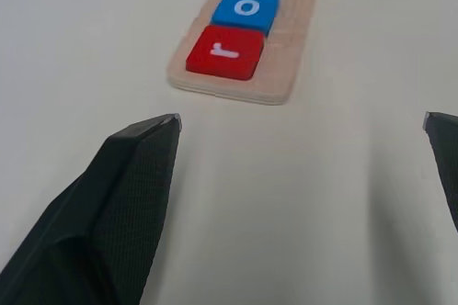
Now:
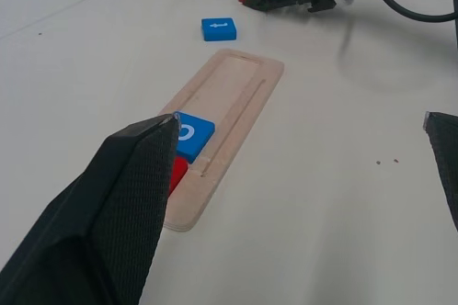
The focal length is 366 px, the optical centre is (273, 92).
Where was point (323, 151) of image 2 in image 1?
[404, 9]
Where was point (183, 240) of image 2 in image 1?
[285, 111]
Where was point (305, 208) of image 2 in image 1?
[406, 65]
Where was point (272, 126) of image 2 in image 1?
out of view
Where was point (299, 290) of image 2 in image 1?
[429, 141]
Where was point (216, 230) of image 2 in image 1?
[317, 97]
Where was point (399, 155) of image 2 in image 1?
out of view
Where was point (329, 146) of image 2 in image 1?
[409, 4]
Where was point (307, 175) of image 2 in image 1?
[396, 34]
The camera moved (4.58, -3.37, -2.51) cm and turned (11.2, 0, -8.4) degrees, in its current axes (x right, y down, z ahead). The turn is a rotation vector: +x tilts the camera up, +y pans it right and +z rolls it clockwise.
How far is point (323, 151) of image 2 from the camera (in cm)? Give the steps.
Same point in image 1: (404, 9)
Lens distortion: small
With the camera's turn undone = (404, 9) rotated by (-11.2, 0, 8.4) degrees = (407, 101)
Shift in x = 407 - 323 = 84 px
Pixels from centre = 407 - 273 = 134 px
Depth = (focal length · move right - pixels from centre · move ahead) / shift = (366 · 4.58 - 134 · (-2.51)) / 84 = (1676.28 - (-336.34)) / 84 = 2012.62 / 84 = 24.0 cm
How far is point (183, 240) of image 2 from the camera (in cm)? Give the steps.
Same point in image 1: (285, 111)
Lens distortion: small
With the camera's turn undone = (285, 111) rotated by (-11.2, 0, 8.4) degrees = (277, 186)
Shift in x = 277 - 183 = 94 px
Pixels from centre = 277 - 273 = 4 px
Depth = (focal length · move right - pixels from centre · move ahead) / shift = (366 · 4.58 - 4 · (-2.51)) / 94 = (1676.28 - (-10.04)) / 94 = 1686.32 / 94 = 17.9 cm
